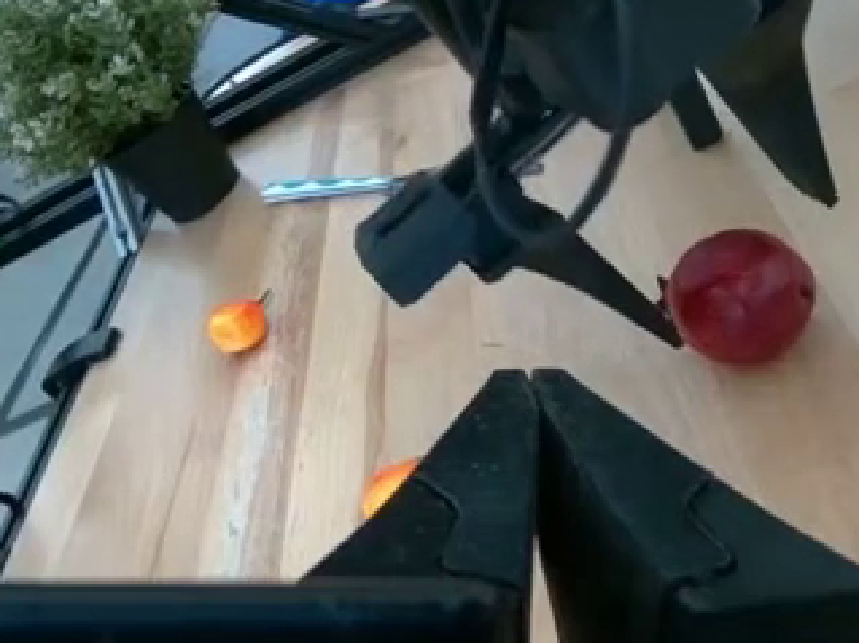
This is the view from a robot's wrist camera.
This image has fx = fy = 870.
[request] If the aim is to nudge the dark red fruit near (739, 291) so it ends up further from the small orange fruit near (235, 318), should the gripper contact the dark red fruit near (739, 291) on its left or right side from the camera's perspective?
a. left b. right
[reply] a
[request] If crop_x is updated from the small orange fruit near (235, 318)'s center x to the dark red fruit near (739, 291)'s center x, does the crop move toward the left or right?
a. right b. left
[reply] a
